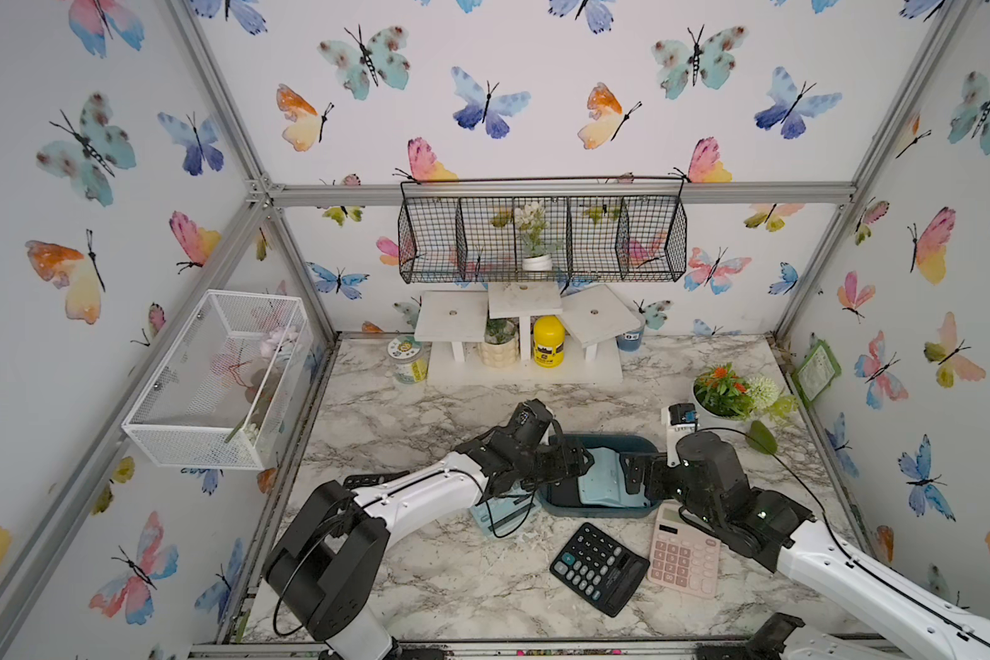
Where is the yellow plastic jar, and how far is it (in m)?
(549, 330), 1.077 m
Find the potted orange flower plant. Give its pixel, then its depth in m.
(755, 398), 0.919 m
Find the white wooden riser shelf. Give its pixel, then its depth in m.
(541, 335), 1.087 m
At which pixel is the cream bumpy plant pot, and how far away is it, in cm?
(501, 342), 113.1 cm
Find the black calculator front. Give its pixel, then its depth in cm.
(601, 569), 83.6 cm
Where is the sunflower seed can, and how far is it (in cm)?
(409, 357), 107.7 cm
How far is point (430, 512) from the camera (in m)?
0.543
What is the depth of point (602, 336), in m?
1.024
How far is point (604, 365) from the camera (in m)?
1.158
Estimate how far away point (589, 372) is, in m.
1.153
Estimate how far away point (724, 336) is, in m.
1.242
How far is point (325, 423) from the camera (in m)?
1.063
